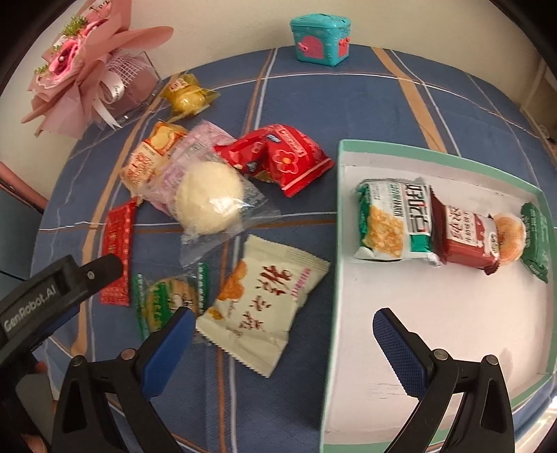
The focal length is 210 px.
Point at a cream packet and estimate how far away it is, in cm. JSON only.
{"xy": [248, 321], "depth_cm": 13.4}
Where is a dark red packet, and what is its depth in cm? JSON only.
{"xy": [118, 228], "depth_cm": 18.6}
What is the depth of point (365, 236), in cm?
13.4
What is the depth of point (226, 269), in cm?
16.6
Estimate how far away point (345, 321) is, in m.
0.138
